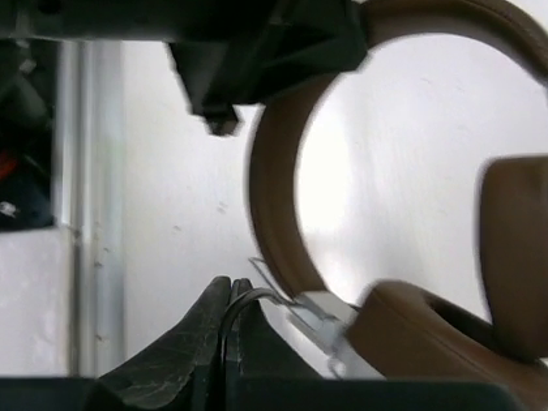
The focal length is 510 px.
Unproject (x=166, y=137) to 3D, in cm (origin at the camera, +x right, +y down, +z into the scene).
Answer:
(-9.4, -5.9, 44.5)

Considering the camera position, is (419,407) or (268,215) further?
(268,215)

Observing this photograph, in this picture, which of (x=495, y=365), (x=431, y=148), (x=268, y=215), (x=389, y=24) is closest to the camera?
(x=495, y=365)

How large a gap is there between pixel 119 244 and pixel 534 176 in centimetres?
32.8

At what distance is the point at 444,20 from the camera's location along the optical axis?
0.670 ft

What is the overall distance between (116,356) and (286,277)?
0.21m

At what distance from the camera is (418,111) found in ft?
1.47

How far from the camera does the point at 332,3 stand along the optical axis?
185 mm

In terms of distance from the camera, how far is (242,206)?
1.392 ft

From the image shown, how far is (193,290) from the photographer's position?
0.40 metres

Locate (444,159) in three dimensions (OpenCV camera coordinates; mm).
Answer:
(141, -38, 433)

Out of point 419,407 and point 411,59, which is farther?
point 411,59

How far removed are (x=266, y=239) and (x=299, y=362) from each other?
0.16m

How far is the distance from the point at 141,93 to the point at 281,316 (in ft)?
0.77

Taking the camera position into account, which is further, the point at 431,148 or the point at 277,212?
the point at 431,148

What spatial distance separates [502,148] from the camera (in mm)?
435

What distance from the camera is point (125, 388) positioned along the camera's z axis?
6.8cm

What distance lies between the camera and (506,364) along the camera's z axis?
6.79 inches

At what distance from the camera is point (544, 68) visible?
0.577ft

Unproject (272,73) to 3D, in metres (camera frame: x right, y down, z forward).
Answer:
(-0.001, -0.053, 0.207)

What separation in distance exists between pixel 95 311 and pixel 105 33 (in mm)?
308

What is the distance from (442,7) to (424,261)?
0.803ft

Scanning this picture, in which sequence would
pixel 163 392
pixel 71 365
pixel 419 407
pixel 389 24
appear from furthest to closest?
pixel 71 365, pixel 389 24, pixel 163 392, pixel 419 407
